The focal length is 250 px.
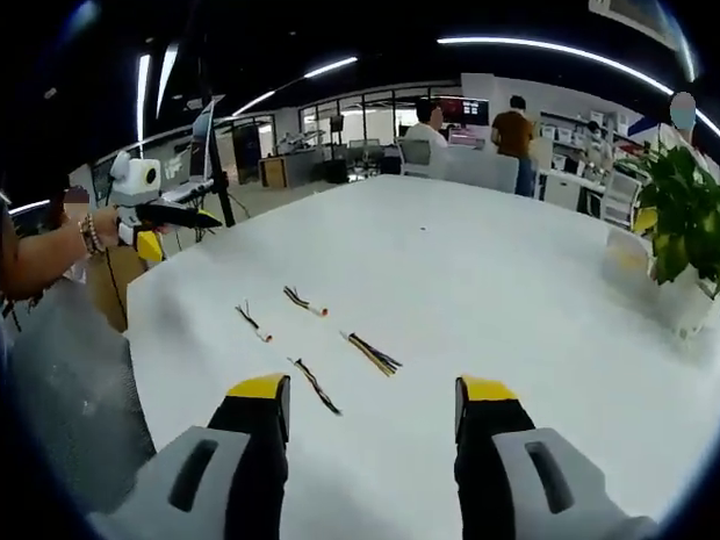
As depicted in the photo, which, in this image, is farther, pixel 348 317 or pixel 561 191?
pixel 561 191

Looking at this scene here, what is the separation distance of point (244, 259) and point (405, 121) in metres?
5.838

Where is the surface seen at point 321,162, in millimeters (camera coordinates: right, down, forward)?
(-826, -2264, 4729)

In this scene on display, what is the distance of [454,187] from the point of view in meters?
0.897

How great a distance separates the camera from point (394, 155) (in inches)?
177.65

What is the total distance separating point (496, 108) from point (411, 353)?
582.1cm

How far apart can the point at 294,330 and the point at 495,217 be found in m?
0.577

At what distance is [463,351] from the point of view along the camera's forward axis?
23.3 cm

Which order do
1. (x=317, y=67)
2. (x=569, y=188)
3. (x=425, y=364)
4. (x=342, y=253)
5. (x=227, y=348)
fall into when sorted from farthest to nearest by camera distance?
(x=317, y=67)
(x=569, y=188)
(x=342, y=253)
(x=227, y=348)
(x=425, y=364)

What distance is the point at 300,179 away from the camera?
15.077ft

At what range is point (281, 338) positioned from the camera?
27.2 cm

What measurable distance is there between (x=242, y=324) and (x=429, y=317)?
242 mm

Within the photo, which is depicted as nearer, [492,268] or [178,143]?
[492,268]

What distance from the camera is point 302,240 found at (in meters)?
0.512

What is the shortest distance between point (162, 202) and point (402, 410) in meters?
0.420

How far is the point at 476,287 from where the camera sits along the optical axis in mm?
326

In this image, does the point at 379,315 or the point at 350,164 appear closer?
the point at 379,315

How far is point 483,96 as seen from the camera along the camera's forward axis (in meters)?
3.853

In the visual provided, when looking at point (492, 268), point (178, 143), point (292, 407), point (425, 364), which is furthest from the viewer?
point (178, 143)

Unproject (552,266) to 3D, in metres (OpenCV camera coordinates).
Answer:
(0.361, -0.007, 0.355)

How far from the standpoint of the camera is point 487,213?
0.617 metres

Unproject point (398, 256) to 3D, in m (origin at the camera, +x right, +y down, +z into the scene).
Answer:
(0.068, -0.024, 0.423)

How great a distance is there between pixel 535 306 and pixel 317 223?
0.507 m
